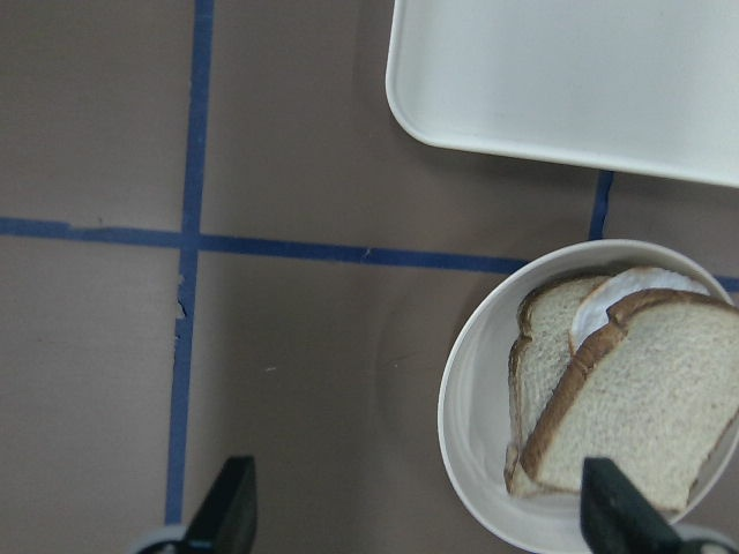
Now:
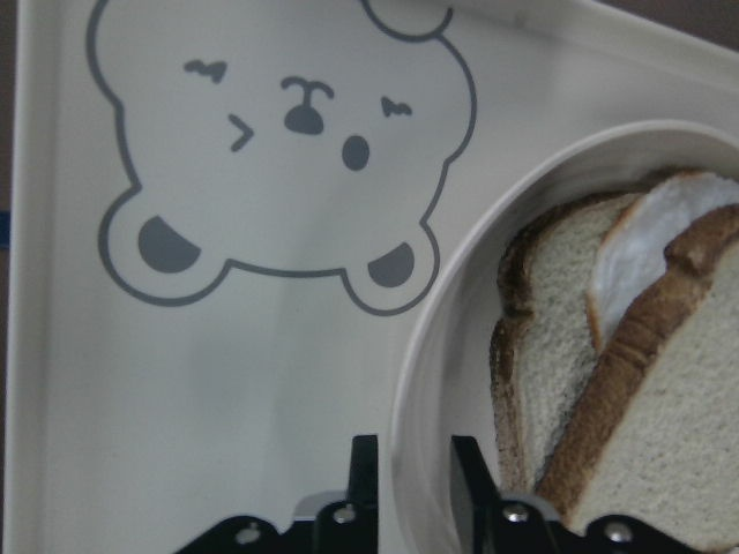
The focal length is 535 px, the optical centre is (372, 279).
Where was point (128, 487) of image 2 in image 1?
out of view
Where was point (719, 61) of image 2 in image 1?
out of view
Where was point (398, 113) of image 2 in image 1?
out of view
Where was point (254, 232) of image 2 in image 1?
out of view
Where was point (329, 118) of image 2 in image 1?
out of view
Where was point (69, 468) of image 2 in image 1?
out of view
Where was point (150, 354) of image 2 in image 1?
out of view
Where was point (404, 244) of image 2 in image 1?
out of view
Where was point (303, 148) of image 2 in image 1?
out of view
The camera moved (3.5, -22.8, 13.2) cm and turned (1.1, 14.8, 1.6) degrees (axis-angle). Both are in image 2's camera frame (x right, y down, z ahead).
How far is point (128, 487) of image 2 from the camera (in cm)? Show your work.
Match in image 1: out of view, so can't triangulate
Depth ≈ 16.3 cm
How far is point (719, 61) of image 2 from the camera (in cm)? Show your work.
Match in image 1: out of view, so can't triangulate
Depth ≈ 22.6 cm
